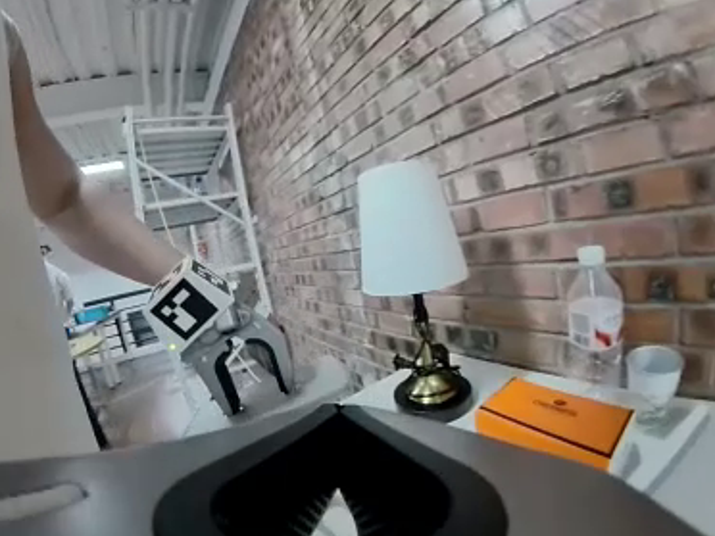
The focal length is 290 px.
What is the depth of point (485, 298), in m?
0.333
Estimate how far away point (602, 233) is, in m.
0.214
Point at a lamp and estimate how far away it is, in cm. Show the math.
Location: (410, 243)
Endpoints: (364, 291), (446, 287)
Size in pixels = sqrt((446 - 364)^2 + (291 - 287)^2) = 82 px
Real size ≈ 7.0 cm
Depth = focal length * real size / size in pixels = 290 * 7.0 / 82 = 24.8 cm
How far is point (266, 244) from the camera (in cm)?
96.4
